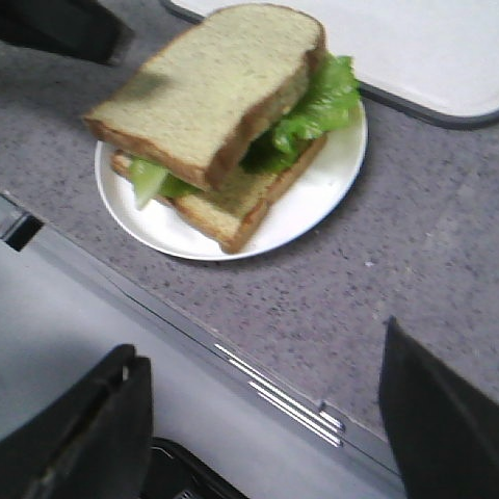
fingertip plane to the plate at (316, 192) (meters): 0.223
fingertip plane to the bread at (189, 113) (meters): 0.203
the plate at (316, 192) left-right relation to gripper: right
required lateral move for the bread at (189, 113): left
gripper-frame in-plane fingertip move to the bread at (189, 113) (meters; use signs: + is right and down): (-0.041, -0.034)
